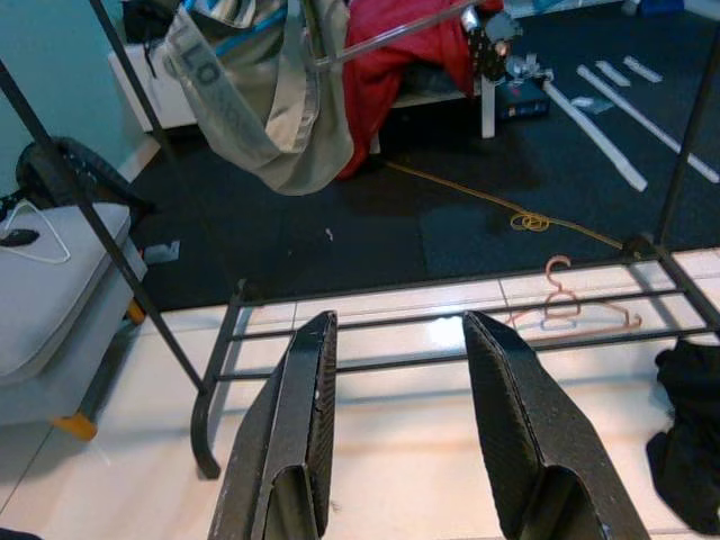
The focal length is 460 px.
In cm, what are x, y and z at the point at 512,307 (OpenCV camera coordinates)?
(32.1, 8.9, 95.2)

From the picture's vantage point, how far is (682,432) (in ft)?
2.479

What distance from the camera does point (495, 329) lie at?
9.7 centimetres

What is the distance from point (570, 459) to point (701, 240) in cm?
131.4

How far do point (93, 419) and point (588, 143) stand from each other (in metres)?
1.610

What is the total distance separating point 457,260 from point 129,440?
33.50 inches

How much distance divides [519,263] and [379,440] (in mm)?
561

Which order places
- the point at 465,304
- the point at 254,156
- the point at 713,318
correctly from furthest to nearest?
the point at 465,304
the point at 713,318
the point at 254,156

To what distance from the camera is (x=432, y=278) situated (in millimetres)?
1140

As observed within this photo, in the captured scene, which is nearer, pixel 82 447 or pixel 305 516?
pixel 305 516

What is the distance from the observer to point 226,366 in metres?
1.043

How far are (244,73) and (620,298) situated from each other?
83.1 centimetres

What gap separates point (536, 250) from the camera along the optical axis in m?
1.149

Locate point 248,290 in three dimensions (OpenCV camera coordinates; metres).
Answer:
(-0.271, 0.063, 1.106)

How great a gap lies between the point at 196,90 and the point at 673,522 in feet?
2.854

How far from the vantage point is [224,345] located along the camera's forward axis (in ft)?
3.121

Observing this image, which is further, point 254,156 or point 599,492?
point 254,156

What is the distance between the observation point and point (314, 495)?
2.85 inches

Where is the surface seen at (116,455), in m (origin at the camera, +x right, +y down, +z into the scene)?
(-0.492, 0.385, 0.918)

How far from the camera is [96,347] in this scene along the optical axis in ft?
3.049

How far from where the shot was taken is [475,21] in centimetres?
127.4

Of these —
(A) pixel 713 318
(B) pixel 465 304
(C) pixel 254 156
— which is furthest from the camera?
(B) pixel 465 304

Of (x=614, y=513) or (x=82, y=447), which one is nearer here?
(x=614, y=513)
